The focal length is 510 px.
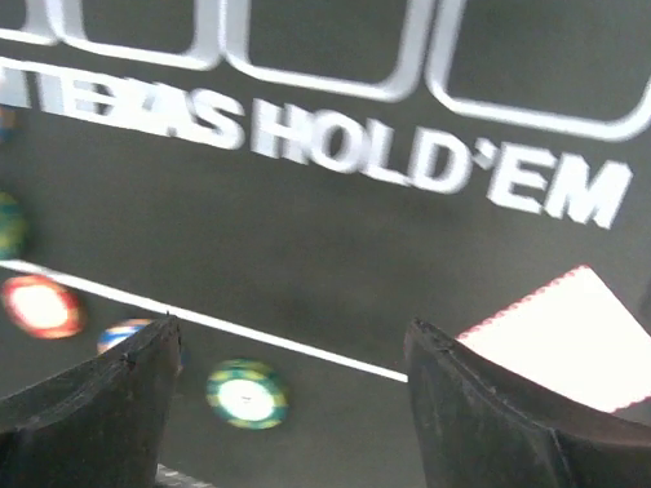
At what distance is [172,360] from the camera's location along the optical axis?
5.47 inches

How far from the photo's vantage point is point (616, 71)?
17.1 cm

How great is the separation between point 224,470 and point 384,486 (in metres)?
0.101

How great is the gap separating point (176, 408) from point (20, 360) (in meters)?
0.117

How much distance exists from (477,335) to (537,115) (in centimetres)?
9.4

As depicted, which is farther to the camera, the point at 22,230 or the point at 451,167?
the point at 22,230

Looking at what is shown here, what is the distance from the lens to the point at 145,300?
0.877 feet

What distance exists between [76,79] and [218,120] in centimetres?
7.1

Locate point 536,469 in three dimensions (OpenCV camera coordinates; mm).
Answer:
(29, 31, 69)

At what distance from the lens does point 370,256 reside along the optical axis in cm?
22.2

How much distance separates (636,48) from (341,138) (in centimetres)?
10.1

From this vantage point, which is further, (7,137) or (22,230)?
(22,230)

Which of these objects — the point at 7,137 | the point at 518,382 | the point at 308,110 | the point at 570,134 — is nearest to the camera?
the point at 518,382

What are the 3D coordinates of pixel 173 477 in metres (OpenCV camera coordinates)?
(-0.102, 0.157, 0.328)

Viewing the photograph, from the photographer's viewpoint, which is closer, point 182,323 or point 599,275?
point 599,275

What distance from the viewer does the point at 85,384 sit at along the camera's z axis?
0.296 ft

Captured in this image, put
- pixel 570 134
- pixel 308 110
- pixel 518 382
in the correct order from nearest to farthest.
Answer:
pixel 518 382 < pixel 570 134 < pixel 308 110

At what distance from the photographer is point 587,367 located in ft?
0.706

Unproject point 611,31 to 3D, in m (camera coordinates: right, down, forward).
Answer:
(0.091, -0.067, 0.167)

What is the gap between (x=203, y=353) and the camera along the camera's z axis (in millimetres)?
271

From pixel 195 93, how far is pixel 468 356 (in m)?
0.159

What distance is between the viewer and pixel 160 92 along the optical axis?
0.216m

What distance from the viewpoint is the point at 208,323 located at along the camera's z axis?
261mm
